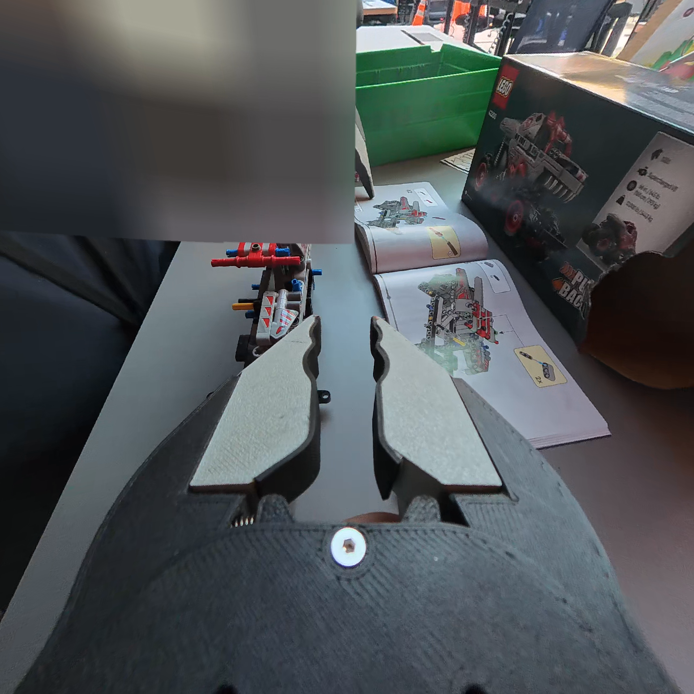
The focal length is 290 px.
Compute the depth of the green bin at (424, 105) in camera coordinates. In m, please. 0.418
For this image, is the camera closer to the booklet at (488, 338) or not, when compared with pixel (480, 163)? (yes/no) Yes.
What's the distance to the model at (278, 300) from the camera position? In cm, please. 18.5
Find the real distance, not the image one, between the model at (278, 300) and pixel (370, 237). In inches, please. 6.3
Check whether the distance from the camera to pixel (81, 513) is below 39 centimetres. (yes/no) Yes.
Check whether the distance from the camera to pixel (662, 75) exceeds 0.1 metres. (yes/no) Yes.
